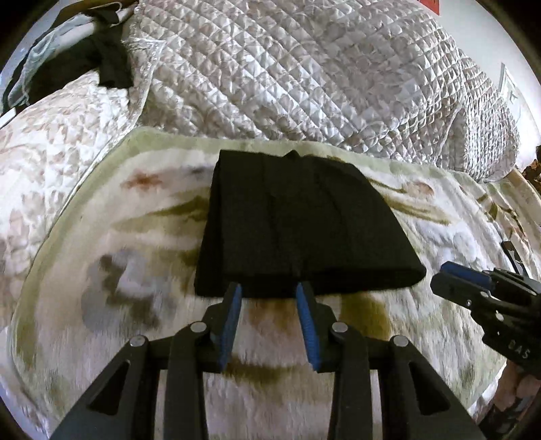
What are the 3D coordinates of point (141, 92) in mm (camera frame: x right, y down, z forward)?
(-251, -279, 289)

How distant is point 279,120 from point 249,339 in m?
0.389

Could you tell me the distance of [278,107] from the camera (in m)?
0.360

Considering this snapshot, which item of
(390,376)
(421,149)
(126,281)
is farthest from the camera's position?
(421,149)

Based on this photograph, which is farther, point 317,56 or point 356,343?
point 317,56

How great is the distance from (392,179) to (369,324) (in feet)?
1.012

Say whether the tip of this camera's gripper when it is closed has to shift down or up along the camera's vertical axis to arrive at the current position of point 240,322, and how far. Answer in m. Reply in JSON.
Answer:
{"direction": "down", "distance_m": 0.032}

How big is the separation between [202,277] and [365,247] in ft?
0.451

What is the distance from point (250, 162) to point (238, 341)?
187 mm

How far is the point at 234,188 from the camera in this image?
0.671ft

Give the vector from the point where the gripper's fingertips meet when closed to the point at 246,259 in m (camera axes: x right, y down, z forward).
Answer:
(-0.015, -0.015, 0.022)

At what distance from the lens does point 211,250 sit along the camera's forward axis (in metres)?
0.168

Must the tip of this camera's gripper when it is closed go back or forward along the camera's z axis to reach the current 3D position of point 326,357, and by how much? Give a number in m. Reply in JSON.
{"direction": "back", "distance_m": 0.067}

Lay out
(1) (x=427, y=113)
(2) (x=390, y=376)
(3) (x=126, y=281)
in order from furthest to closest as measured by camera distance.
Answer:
1. (1) (x=427, y=113)
2. (3) (x=126, y=281)
3. (2) (x=390, y=376)

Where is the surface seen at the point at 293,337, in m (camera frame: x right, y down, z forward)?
(0.020, 0.077, 0.140)

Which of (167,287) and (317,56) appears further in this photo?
(317,56)

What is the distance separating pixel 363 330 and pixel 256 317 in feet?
0.282

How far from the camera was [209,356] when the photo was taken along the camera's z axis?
6.4cm

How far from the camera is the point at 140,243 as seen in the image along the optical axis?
0.174m

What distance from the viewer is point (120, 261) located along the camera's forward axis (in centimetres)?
15.6

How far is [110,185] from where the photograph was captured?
8.45 inches

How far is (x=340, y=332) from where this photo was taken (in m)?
0.072

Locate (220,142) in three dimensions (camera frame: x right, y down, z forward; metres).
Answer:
(-0.087, -0.167, 0.354)

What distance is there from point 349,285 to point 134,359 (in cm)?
15.7

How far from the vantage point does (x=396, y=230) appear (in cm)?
19.2

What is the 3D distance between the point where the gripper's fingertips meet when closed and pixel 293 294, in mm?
40

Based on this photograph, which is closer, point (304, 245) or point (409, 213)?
point (304, 245)
